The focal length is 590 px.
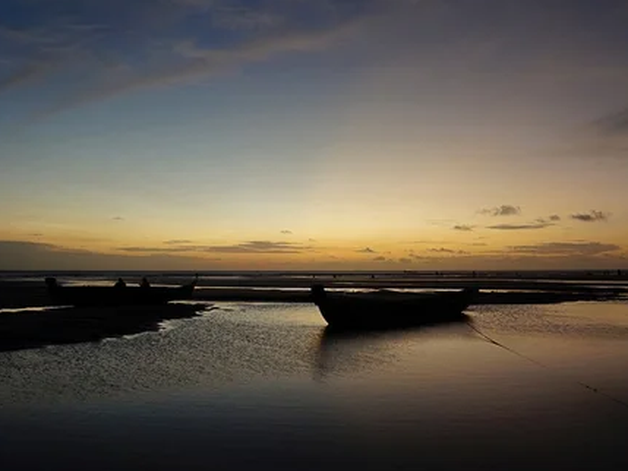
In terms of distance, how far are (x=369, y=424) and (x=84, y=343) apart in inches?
572

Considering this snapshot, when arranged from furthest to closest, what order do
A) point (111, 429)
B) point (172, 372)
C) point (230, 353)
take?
1. point (230, 353)
2. point (172, 372)
3. point (111, 429)

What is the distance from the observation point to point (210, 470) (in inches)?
318

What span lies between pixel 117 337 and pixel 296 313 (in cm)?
1505

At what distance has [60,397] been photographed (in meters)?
12.9

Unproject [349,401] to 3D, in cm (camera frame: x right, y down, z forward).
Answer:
(74, 349, 1232)

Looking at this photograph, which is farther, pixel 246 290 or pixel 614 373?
pixel 246 290

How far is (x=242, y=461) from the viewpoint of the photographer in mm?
8423

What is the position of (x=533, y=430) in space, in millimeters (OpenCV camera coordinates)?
(3710, 3311, 9685)

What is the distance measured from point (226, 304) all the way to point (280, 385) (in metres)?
31.3

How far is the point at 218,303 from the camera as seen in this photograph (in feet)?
154

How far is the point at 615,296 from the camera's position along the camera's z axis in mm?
51655

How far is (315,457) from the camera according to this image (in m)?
8.57

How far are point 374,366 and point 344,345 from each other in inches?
189

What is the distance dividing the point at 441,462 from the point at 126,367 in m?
10.9

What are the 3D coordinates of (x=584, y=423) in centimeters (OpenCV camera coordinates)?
(482, 336, 1013)

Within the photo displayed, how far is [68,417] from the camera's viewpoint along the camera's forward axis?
11178 mm

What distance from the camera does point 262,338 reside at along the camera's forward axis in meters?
23.6

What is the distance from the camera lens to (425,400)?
40.2ft

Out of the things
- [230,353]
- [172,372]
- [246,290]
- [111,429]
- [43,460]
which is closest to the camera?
[43,460]

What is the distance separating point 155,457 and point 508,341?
1670 centimetres

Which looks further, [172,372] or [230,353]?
[230,353]

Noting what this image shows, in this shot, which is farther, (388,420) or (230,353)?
(230,353)
